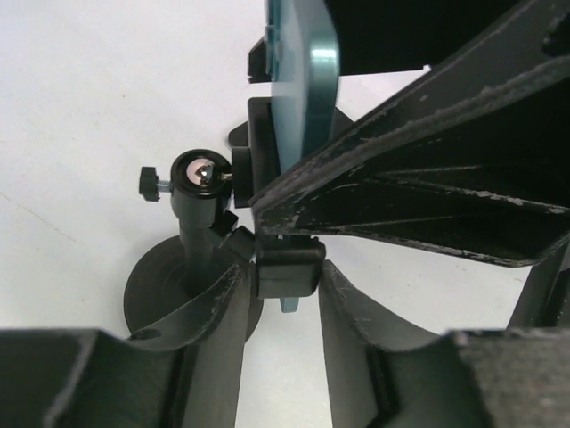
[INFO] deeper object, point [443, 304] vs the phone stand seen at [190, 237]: Point [443, 304].
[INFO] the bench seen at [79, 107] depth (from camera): 36.2 centimetres.
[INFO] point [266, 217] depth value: 10.6 centimetres.
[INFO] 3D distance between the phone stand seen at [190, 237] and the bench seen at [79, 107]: 25.0 centimetres.
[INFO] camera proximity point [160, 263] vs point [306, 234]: Point [306, 234].
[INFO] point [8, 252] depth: 27.8 centimetres.
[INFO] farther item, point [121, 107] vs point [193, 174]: Point [121, 107].
